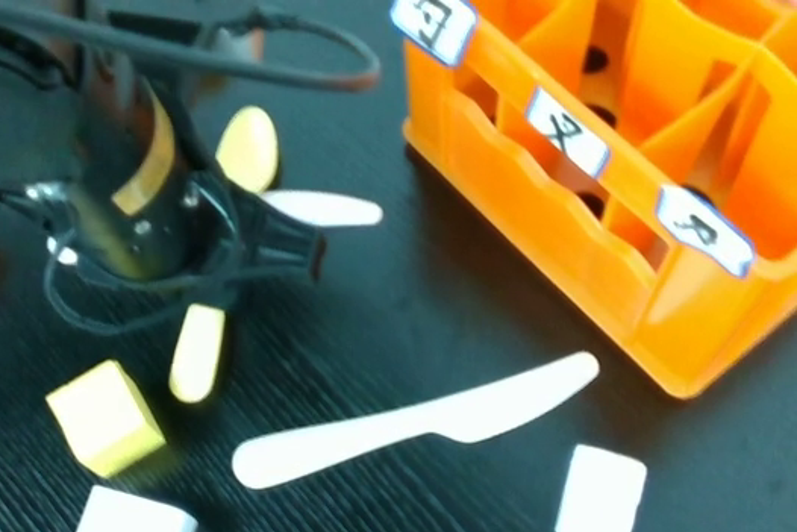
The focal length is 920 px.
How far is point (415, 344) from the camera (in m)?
0.440
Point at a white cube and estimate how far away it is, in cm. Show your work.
Location: (600, 494)
Edge pixels: (564, 489), (637, 509)
Span in the image = sqrt((637 - 564)^2 + (509 - 489)^2) = 76 px
Actual span: about 3.1 cm
Distance from the camera = focal length * actual span / span in the image = 920 * 3.1 / 76 = 37.5 cm
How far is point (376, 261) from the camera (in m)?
0.459
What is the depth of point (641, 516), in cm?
40.0
